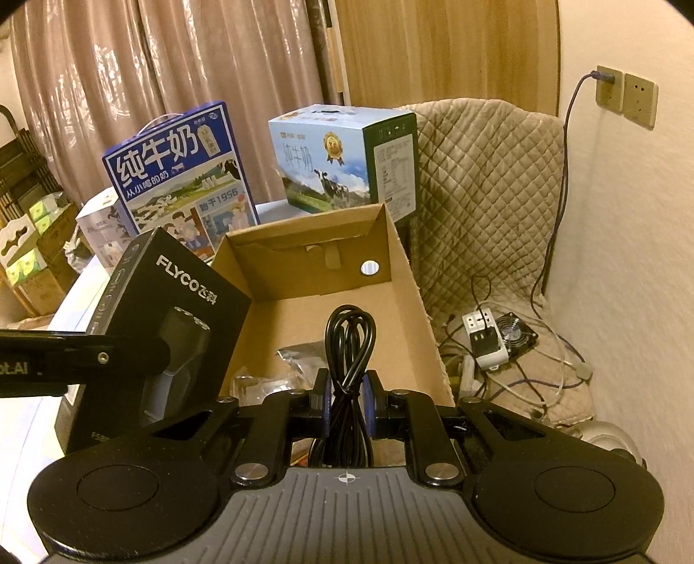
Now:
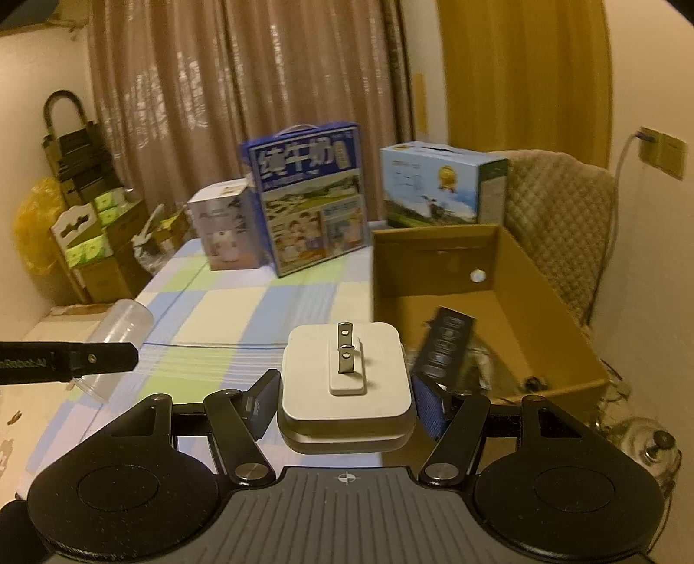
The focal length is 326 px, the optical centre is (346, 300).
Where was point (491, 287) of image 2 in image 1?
[388, 278]
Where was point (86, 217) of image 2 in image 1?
[24, 229]
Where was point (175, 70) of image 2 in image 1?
[94, 64]
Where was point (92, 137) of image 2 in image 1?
[24, 145]
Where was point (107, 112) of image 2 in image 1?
[37, 117]
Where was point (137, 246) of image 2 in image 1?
[69, 253]
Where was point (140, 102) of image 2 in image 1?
[64, 101]
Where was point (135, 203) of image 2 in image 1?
[65, 207]
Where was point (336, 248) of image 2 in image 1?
hidden
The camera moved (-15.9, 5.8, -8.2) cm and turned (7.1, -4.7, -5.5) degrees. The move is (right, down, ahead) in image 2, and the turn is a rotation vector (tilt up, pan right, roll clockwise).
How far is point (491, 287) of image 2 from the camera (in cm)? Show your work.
In image 1: (388, 278)
Lens distortion: too large to triangulate
Depth ≈ 54.4 cm
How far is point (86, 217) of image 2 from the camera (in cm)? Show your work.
In image 1: (24, 229)
Lens distortion: too large to triangulate
Depth ≈ 127.6 cm
